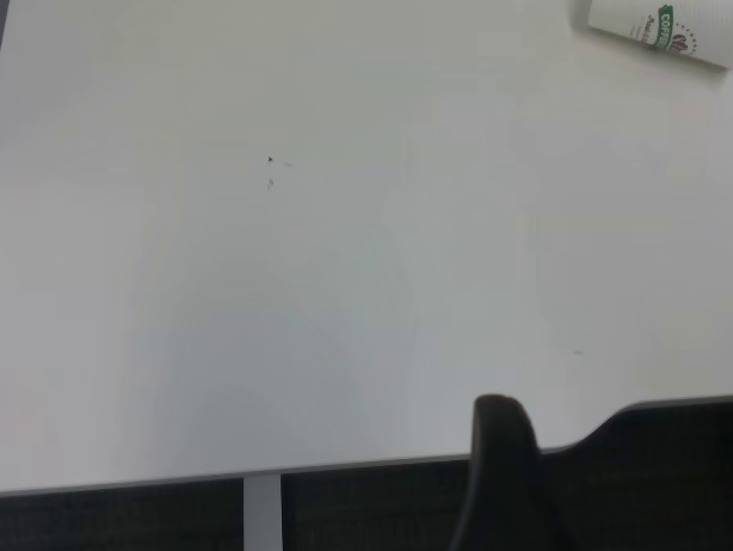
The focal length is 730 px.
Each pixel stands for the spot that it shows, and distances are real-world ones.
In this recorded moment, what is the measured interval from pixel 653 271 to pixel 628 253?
0.85 inches

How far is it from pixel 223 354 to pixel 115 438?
0.087m

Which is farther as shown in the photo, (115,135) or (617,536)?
(617,536)

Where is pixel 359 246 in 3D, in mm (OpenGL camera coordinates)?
(-5, 21, -541)

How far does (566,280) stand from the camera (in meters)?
0.529

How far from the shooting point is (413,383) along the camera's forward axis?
497mm

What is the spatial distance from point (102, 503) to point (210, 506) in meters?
0.194

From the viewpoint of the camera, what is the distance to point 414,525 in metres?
1.306

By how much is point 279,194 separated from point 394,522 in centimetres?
90.9

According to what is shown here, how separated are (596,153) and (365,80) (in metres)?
0.194

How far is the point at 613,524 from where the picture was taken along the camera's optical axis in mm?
1310

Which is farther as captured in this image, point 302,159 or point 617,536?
point 617,536

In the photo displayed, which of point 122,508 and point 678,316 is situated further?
point 122,508

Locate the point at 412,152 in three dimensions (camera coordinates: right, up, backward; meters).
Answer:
(0.036, 0.097, -0.575)

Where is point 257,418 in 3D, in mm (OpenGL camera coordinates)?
(-73, -96, -487)

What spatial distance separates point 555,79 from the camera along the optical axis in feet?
1.983

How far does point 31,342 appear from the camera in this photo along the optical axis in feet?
1.672

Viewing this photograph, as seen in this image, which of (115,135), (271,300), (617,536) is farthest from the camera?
(617,536)

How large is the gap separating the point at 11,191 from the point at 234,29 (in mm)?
224

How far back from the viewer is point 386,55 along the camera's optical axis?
615 millimetres

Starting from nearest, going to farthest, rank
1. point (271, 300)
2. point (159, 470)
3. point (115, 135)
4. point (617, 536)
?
point (159, 470)
point (271, 300)
point (115, 135)
point (617, 536)

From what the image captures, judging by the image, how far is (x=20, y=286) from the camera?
0.528 metres

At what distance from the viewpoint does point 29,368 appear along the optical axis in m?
0.502
